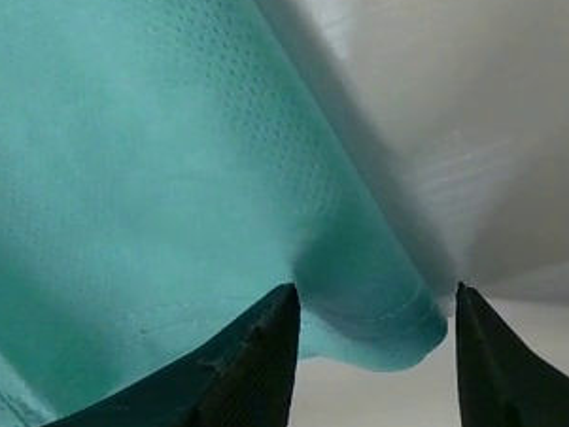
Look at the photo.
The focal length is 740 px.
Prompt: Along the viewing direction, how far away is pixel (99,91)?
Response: About 5 inches

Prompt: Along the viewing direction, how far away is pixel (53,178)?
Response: About 6 inches

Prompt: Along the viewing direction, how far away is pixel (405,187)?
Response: About 5 inches

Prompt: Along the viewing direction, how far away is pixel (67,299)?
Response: About 7 inches

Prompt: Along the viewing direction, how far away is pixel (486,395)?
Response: About 4 inches

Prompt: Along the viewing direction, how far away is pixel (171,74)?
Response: About 5 inches

